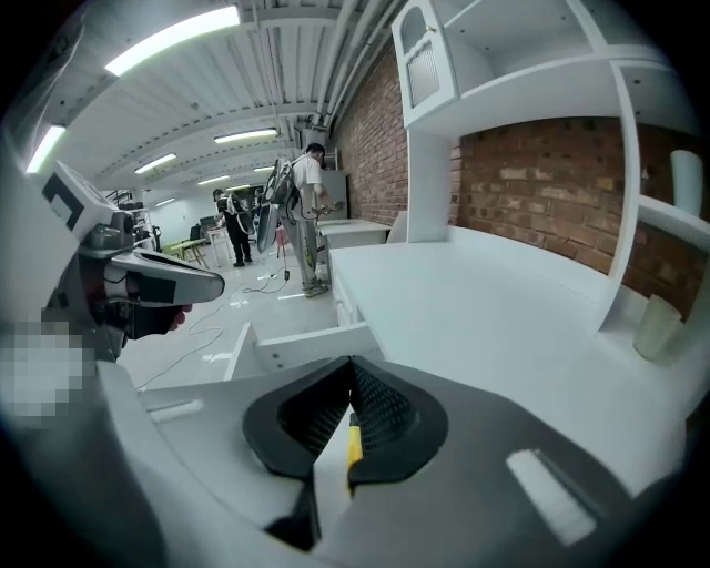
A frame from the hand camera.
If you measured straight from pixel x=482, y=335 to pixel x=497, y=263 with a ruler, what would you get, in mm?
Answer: 418
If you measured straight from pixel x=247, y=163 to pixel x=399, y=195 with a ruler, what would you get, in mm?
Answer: 5122
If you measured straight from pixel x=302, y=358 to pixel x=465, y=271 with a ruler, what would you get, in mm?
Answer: 473
